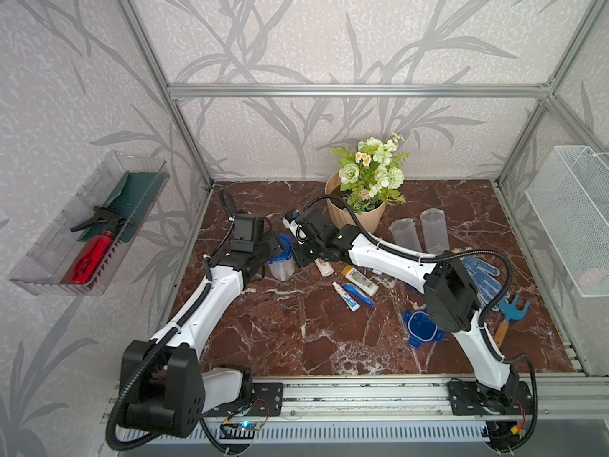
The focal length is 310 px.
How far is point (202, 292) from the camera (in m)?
0.507
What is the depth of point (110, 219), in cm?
66.8
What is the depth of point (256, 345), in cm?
83.5
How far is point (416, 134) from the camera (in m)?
1.118
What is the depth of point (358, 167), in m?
0.869
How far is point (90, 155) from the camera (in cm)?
70.3
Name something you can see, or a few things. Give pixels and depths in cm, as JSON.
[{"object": "green white artificial flowers", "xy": [370, 177], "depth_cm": 86.0}, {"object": "blue toothbrush", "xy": [349, 288], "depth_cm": 92.7}, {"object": "red spray bottle", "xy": [87, 265], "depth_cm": 59.2}, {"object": "small white toothpaste tube", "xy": [353, 306], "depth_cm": 89.9}]
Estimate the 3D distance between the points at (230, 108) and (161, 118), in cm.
20.8
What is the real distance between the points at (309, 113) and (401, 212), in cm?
48.0
